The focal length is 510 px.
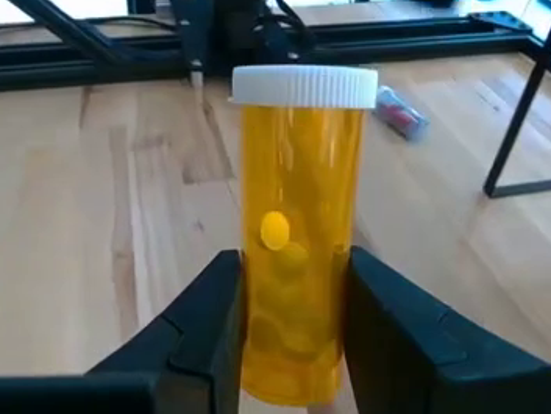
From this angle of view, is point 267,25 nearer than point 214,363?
No

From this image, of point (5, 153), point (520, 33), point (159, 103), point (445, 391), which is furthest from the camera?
point (520, 33)

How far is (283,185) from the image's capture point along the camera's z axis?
0.091 meters

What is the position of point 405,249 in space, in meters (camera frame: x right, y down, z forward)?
(0.095, 0.031, 0.382)

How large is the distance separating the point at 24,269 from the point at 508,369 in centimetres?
34.3

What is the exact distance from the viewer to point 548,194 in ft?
1.446

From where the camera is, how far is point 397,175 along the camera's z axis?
1.466 feet

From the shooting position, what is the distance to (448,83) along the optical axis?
576mm

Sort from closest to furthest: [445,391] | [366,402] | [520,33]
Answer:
[445,391] < [366,402] < [520,33]

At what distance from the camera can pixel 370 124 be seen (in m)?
0.504

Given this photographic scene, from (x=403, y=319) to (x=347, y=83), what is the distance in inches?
1.58

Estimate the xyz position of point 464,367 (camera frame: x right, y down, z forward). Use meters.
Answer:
(0.022, 0.019, 0.061)

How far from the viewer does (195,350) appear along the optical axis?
0.212ft

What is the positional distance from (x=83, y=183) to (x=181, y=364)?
380mm

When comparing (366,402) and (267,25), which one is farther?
(267,25)

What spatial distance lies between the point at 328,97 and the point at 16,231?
34.4 centimetres

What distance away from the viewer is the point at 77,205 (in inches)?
15.32

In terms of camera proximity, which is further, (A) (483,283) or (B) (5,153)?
(B) (5,153)

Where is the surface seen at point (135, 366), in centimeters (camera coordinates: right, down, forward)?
(-1.7, 1.9, 6.0)

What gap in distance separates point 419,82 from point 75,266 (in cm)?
42.1

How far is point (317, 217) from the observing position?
0.302 ft

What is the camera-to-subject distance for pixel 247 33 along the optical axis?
54.3 cm

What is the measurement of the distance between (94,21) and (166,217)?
393 mm
